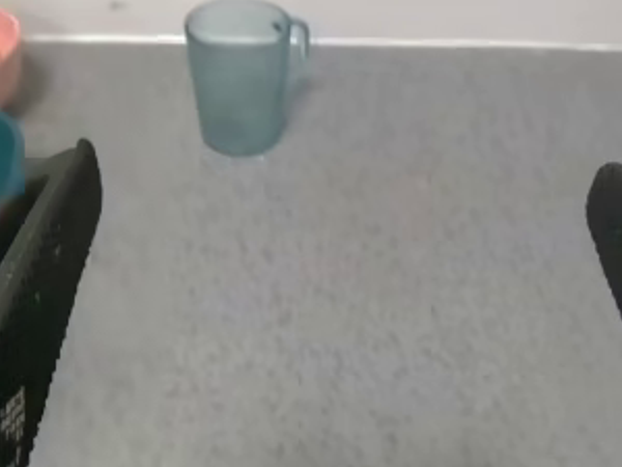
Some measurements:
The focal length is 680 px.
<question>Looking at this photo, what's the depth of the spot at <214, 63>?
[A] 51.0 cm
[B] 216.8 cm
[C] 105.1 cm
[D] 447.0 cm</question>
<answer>A</answer>
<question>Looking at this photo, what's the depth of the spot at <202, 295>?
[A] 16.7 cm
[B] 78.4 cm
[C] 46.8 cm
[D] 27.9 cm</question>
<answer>C</answer>
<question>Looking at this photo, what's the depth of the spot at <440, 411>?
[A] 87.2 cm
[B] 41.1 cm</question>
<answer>B</answer>
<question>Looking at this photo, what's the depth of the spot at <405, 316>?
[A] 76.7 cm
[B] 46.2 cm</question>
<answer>B</answer>
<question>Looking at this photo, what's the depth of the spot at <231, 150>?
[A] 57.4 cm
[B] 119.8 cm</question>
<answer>A</answer>
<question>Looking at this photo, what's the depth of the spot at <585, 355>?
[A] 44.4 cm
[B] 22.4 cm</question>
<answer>A</answer>
